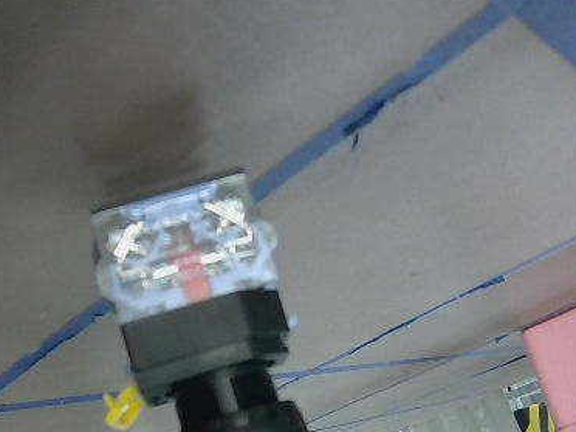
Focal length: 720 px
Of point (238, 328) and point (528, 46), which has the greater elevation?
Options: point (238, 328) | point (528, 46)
point (238, 328)
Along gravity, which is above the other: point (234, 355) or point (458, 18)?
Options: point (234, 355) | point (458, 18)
point (234, 355)
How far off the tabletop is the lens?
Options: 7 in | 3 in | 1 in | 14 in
3 in
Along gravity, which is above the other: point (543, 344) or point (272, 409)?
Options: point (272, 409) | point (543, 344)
point (272, 409)
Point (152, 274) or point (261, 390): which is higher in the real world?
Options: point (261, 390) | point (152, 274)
point (261, 390)
